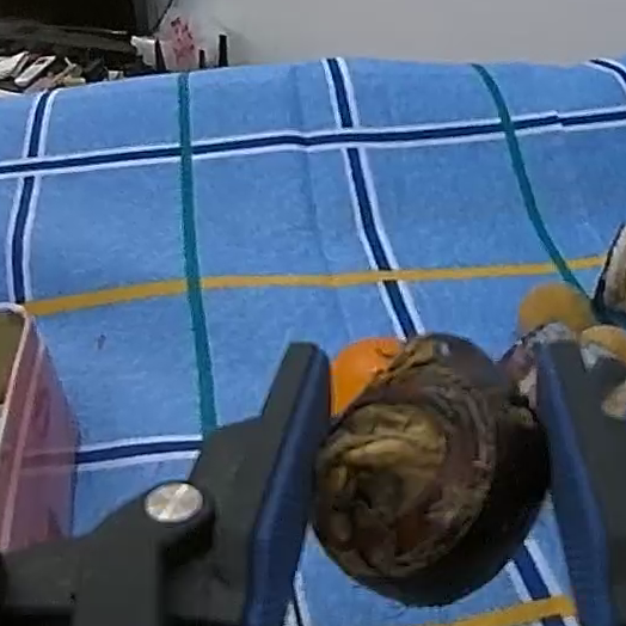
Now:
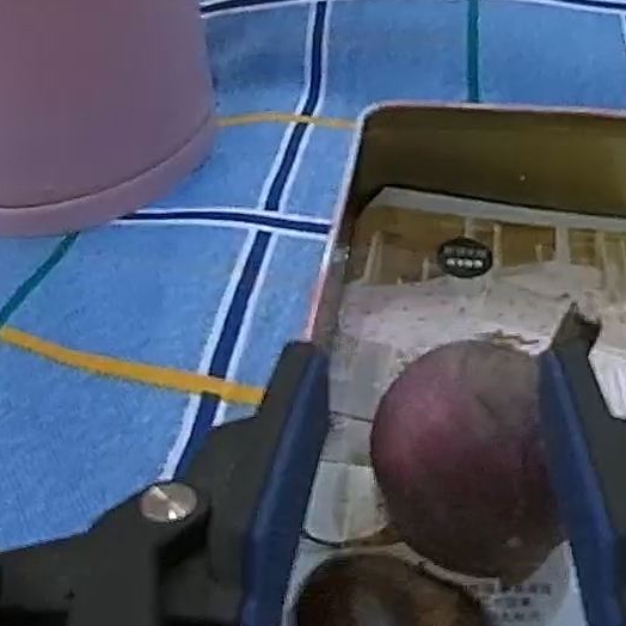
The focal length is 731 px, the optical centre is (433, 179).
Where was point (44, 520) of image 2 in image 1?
out of view
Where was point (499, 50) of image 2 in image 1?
out of view
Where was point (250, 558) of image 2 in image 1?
on the gripper
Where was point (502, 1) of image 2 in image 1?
out of view
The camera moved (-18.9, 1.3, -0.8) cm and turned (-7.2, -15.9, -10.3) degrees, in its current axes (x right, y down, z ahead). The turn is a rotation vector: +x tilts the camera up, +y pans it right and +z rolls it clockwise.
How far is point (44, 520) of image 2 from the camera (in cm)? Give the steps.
Match in image 1: out of view, so can't triangulate
Estimated depth ≈ 14.7 cm
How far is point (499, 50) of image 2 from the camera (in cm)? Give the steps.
Match in image 1: out of view, so can't triangulate
Estimated depth ≈ 33.4 cm
